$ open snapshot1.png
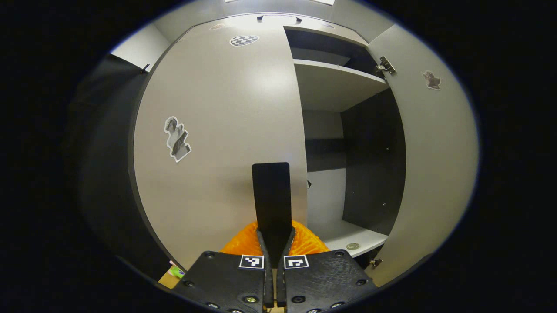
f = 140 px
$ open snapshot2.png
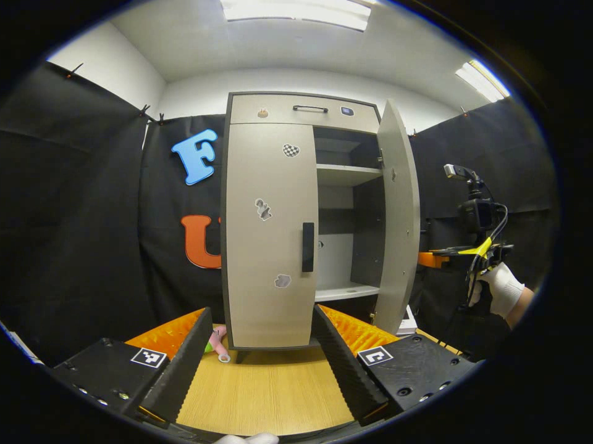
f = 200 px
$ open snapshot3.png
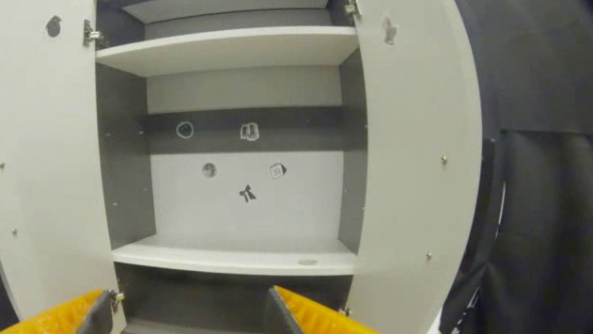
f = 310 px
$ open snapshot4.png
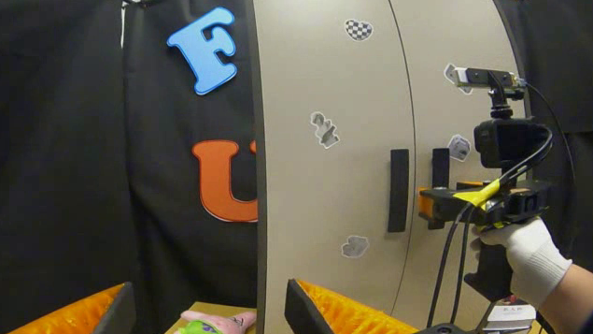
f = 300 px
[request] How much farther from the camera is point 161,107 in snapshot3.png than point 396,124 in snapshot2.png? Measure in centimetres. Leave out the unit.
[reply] 34.2
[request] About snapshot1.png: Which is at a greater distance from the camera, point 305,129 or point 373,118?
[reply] point 305,129
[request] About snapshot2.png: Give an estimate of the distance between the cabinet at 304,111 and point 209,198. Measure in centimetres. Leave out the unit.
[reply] 65.9
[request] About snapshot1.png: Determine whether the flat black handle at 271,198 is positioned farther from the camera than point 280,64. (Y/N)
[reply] N
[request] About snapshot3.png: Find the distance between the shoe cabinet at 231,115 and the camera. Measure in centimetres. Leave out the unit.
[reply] 76.1
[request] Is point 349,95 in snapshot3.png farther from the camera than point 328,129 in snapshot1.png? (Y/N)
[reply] Y
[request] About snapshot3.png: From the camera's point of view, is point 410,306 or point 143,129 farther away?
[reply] point 143,129
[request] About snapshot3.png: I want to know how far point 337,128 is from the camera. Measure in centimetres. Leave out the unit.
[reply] 79.1
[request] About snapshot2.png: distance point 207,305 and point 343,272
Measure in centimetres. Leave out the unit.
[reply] 71.4
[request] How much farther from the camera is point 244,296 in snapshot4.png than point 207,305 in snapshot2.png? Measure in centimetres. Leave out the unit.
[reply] 18.1
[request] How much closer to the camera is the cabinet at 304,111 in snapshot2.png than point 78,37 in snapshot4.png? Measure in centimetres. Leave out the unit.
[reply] 18.2
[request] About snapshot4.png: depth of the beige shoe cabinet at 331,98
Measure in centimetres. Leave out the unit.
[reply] 52.1
